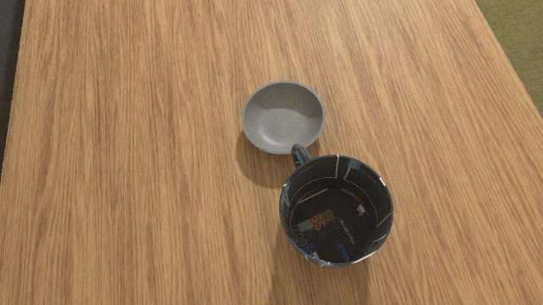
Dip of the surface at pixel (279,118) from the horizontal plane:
0 deg
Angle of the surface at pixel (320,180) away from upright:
6 deg
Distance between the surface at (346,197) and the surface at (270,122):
12.3 centimetres
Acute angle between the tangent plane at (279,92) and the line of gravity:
44 deg
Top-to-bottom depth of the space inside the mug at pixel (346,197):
7.2 centimetres
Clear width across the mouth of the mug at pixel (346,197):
8.9 centimetres
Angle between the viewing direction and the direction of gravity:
24 deg
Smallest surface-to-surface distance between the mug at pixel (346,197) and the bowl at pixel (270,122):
1.2 centimetres
